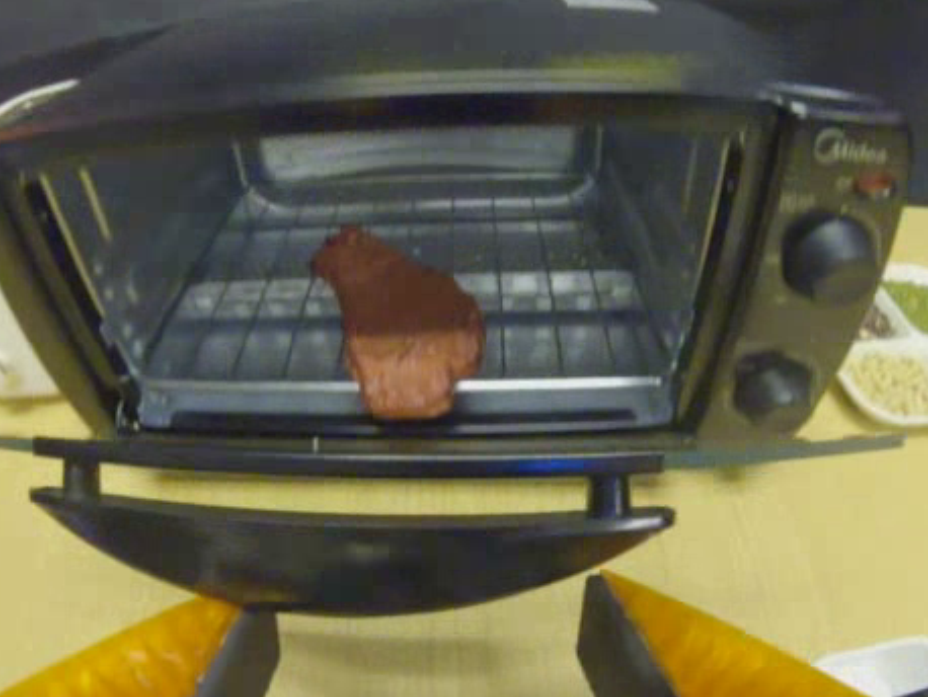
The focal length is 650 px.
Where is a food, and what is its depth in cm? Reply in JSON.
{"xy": [408, 308], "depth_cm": 28.0}
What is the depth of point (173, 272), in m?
0.305
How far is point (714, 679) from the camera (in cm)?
9.2
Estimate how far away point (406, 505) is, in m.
0.281
